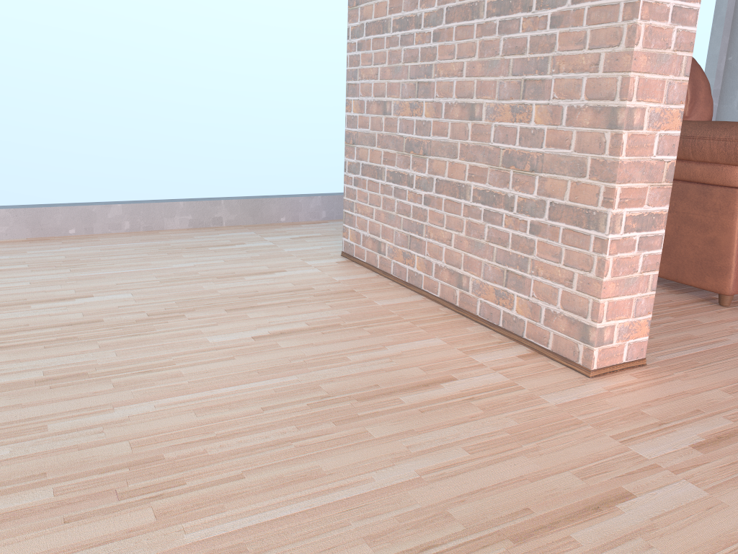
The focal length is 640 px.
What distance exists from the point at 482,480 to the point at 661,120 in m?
0.94

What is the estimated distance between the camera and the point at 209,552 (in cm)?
94

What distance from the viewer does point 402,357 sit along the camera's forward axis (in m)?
1.69

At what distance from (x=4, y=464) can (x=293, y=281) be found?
1.32m

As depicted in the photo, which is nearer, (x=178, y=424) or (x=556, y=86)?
(x=178, y=424)

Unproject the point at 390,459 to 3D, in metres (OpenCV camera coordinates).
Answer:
(0.04, 0.34, 1.20)

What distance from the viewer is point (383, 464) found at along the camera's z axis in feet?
3.88

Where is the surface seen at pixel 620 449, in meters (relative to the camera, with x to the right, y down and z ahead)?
(0.50, 0.34, 1.26)

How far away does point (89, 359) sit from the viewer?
1605mm

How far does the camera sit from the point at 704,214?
2187mm

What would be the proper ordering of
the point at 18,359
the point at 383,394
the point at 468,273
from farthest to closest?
the point at 468,273 → the point at 18,359 → the point at 383,394

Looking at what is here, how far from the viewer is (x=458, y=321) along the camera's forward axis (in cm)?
199

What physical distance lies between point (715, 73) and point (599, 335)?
14.0 ft

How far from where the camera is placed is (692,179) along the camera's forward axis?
86.4 inches

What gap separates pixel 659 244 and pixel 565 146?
13.5 inches

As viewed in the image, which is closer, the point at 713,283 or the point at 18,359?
the point at 18,359

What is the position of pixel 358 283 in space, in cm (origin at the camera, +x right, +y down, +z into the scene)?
(-4, 2, 237)

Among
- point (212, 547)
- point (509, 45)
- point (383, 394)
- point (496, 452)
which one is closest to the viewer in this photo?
point (212, 547)

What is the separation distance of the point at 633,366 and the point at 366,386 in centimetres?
71

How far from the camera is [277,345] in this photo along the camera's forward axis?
1.74 metres

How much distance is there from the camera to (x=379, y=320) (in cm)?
197

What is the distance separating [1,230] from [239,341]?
5.70ft

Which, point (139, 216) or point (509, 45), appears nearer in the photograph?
point (509, 45)
